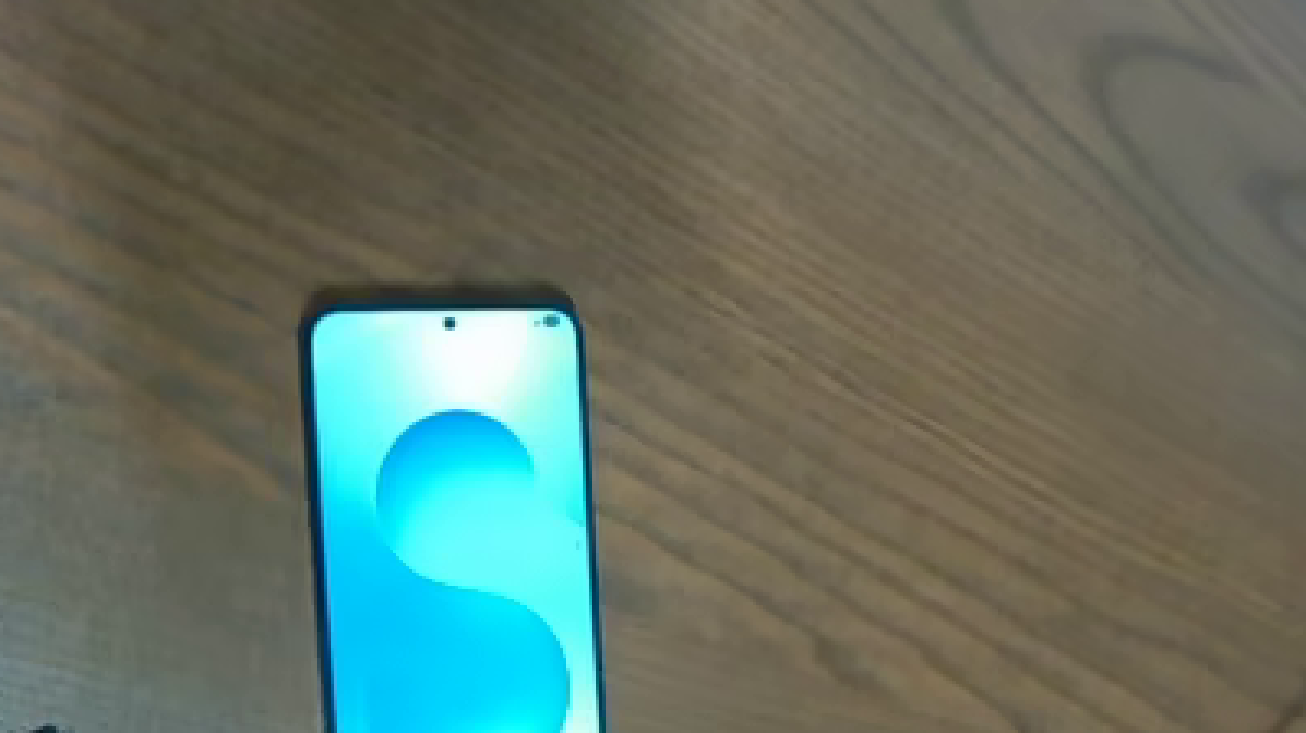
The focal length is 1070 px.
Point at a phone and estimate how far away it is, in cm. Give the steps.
Location: (443, 377)
Edges: (319, 615), (596, 599)
Apparent size = √((596 − 319)² + (615 − 599)²) = 277 px
Real size ≈ 7.4 cm
Depth = focal length × real size ÷ apparent size = 1070 × 7.4 ÷ 277 = 28.6 cm
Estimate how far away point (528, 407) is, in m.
0.28
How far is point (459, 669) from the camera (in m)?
0.27
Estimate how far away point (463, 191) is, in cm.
28.5
